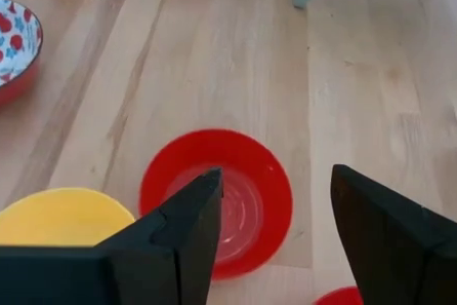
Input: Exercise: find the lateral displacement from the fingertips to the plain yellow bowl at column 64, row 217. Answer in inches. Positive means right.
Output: -5.8
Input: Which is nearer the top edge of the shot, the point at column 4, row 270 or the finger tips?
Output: the finger tips
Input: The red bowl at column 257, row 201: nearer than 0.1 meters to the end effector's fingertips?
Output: no
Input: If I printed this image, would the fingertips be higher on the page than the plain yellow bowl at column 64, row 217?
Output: yes
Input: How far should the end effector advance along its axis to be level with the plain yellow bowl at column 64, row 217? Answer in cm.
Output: 11.3
